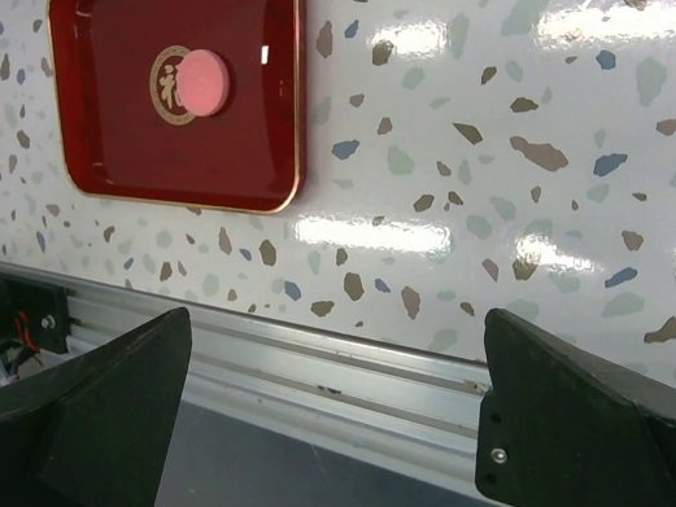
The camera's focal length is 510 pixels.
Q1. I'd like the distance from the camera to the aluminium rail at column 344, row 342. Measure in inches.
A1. about 13.7 in

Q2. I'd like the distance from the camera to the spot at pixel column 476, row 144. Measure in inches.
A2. about 11.0 in

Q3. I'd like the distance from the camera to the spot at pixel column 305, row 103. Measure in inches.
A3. about 12.7 in

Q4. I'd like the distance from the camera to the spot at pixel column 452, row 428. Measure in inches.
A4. about 12.6 in

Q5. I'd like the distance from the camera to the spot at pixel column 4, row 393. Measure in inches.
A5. about 3.4 in

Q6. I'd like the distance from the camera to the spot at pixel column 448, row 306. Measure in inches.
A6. about 12.1 in

